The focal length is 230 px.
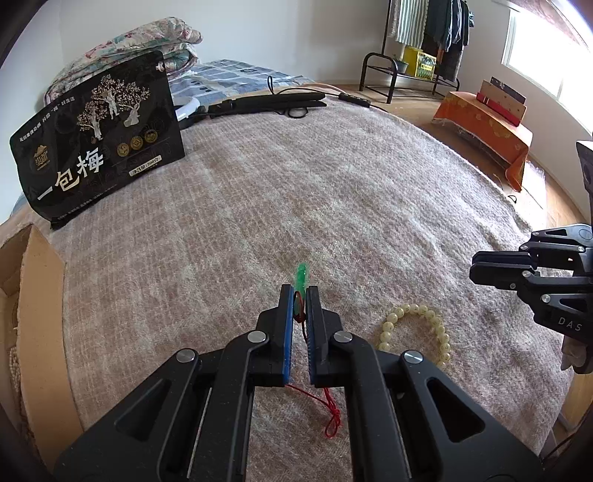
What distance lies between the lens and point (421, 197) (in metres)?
0.224

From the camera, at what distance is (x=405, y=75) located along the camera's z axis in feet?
4.645

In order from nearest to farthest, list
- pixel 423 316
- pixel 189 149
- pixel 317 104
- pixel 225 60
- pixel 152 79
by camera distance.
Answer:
1. pixel 423 316
2. pixel 152 79
3. pixel 189 149
4. pixel 317 104
5. pixel 225 60

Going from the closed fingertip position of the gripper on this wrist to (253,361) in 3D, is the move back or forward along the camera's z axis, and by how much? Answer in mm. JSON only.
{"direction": "back", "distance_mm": 61}

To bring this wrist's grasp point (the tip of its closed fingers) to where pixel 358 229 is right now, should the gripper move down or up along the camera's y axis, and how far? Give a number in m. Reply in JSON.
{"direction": "up", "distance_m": 0.039}

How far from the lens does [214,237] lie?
17.9 centimetres

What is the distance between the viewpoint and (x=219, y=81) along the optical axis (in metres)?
0.604

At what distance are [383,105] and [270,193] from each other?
1644 millimetres

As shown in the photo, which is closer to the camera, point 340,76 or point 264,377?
point 264,377

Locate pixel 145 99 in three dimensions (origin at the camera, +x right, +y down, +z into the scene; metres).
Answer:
(-0.177, -0.156, 0.187)

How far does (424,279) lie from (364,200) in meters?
0.095

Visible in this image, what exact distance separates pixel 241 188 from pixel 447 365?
9.27 inches

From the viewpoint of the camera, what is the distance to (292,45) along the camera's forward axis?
1.257 m

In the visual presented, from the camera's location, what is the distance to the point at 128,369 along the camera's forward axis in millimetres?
103

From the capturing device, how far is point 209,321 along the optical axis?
0.135 meters

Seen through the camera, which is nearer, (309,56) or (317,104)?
(317,104)

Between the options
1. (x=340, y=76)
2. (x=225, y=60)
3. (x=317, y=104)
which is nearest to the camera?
(x=317, y=104)

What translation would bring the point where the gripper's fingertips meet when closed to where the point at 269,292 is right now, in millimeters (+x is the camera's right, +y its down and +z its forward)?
(-19, 5, 21)

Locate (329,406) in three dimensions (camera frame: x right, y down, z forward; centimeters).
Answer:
(1.9, 10.0, 10.4)

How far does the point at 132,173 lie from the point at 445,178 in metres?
0.404

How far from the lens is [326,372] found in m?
0.066

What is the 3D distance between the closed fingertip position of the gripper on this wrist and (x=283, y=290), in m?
0.021

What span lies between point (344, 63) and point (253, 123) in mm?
1879

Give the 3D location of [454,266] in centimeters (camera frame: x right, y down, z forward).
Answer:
(14.1, 2.9, 16.9)

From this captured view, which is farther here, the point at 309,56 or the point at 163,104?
the point at 309,56

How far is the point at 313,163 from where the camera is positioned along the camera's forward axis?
25.1 centimetres

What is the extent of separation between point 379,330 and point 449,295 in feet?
0.239
